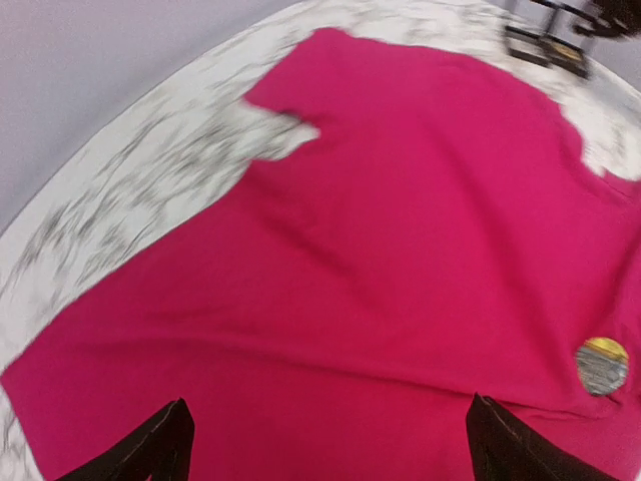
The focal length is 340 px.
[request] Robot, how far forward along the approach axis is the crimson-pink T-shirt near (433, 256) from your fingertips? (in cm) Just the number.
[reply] 15.2
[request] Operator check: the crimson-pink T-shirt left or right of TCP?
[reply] right
